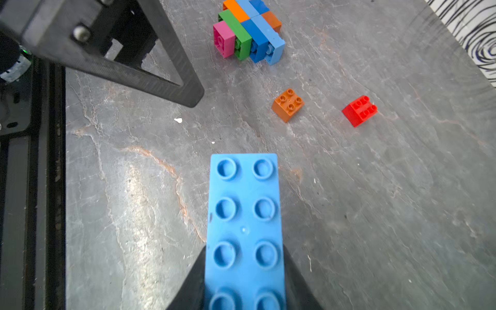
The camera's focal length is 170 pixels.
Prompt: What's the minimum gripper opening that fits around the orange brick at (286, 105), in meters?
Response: around 0.037 m

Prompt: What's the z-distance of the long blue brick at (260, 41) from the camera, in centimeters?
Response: around 25.4 cm

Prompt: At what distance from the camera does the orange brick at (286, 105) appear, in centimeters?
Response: around 24.1 cm

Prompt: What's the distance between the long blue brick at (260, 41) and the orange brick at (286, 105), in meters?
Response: around 0.098 m

